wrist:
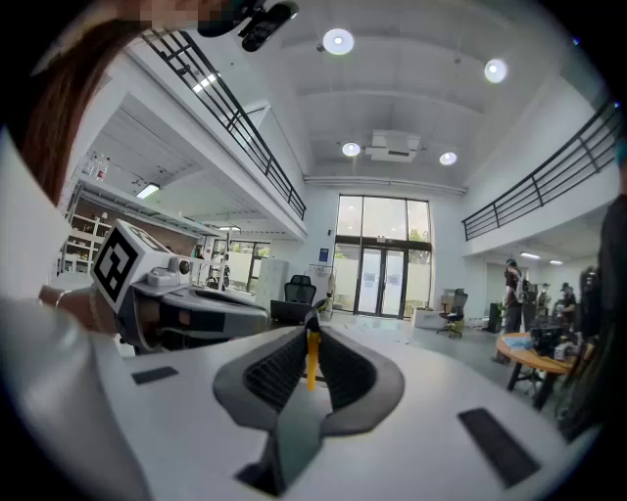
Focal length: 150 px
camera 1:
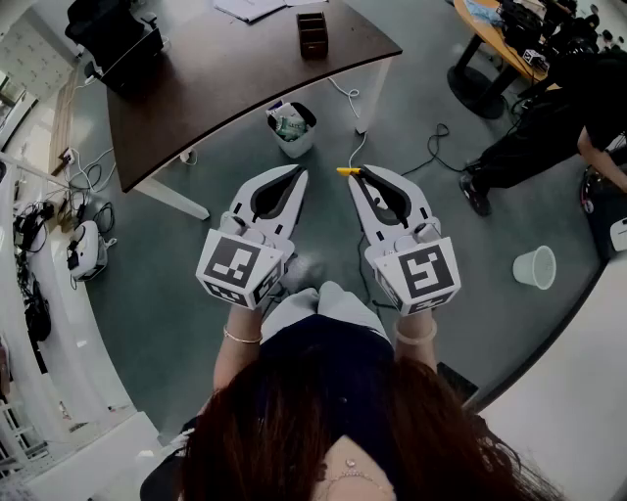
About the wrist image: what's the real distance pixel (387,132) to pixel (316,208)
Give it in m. 3.21
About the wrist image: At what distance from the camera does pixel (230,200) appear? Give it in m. 2.92
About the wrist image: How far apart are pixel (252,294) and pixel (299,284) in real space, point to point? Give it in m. 3.67
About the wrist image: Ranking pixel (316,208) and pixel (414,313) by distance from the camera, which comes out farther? pixel (316,208)
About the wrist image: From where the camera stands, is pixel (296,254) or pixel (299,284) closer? pixel (299,284)
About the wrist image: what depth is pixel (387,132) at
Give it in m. 3.09
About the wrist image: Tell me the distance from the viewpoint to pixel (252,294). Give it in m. 5.07
